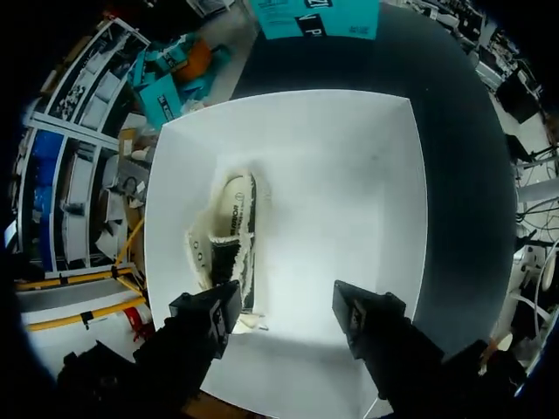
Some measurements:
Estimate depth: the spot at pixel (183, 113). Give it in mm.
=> The depth is 1208 mm.
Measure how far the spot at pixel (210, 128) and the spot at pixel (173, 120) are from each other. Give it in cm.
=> The distance is about 5.5 cm.
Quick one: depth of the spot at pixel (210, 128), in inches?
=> Estimated at 8.7 in.
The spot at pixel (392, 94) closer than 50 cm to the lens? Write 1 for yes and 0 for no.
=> 1
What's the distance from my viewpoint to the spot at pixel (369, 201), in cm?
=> About 25.4 cm from the camera.
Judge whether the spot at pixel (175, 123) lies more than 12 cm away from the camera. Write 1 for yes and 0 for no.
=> 1
